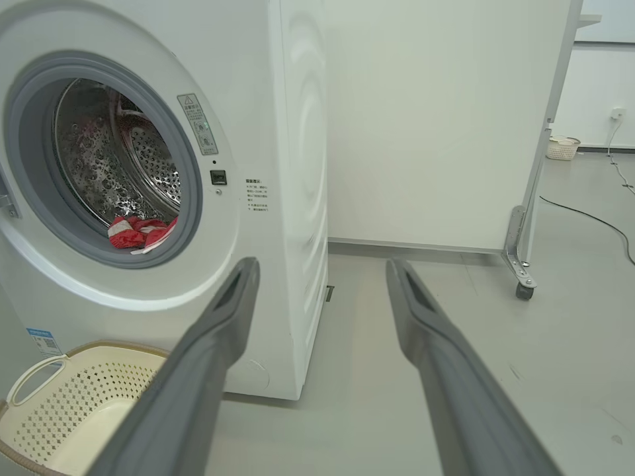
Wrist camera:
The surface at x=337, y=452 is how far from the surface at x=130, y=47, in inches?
roughly 27.0 inches
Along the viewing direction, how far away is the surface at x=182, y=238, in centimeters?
roughly 50.4 centimeters
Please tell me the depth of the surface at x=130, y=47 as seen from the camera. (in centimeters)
roughly 40.6 centimeters
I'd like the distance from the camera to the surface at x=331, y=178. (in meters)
roughly 1.075 meters
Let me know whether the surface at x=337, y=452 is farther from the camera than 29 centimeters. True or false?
true
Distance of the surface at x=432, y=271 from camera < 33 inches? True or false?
false
